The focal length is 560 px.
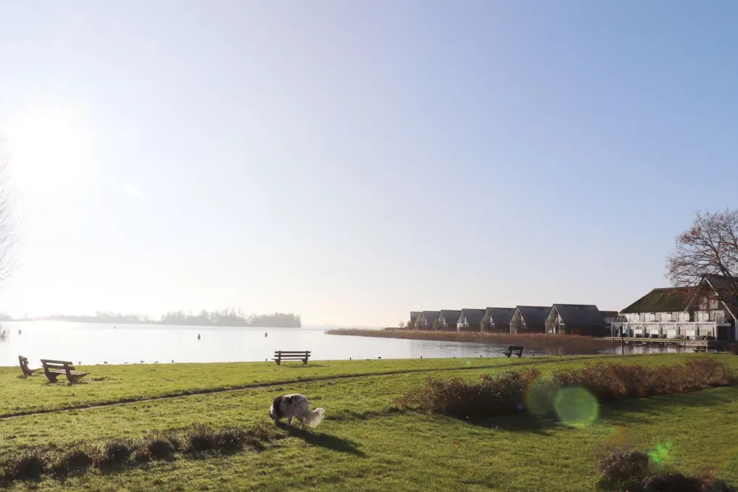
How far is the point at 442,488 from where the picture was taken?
11094mm

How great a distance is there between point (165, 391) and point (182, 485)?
35.8 feet

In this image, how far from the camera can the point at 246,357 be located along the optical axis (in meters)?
57.7

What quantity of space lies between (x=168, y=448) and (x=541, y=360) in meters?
32.9

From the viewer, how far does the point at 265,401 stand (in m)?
19.2

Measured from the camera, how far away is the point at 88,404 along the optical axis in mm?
17426

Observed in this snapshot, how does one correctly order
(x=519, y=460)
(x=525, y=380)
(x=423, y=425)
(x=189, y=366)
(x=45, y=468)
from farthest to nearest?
(x=189, y=366)
(x=525, y=380)
(x=423, y=425)
(x=519, y=460)
(x=45, y=468)

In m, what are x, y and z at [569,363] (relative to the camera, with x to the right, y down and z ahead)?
(12.34, 7.54, 36.43)

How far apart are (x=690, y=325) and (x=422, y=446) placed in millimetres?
75199

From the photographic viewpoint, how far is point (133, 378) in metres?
24.4

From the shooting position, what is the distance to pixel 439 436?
52.2 ft

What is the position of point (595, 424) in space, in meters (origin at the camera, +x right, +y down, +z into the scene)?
(7.17, 5.84, 18.68)

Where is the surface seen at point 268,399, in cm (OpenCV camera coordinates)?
(-369, 564, 1956)

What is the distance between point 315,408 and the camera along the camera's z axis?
17880 millimetres

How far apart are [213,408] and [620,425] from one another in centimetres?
1307

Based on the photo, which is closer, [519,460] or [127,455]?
[127,455]

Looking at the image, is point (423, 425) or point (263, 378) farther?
point (263, 378)

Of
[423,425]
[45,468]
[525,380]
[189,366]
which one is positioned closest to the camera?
[45,468]

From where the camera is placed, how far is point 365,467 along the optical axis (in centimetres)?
1219

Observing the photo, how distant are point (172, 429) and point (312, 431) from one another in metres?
3.85

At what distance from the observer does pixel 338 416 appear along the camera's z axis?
17.4m

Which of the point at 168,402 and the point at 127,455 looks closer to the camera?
the point at 127,455

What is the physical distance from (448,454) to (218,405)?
815 cm
